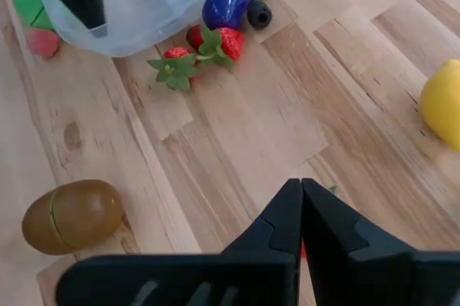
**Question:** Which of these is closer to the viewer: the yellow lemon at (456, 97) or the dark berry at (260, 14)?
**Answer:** the yellow lemon

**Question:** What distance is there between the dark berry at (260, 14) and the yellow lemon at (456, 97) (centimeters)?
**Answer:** 17.7cm

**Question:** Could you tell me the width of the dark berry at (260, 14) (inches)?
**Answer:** 1.0in

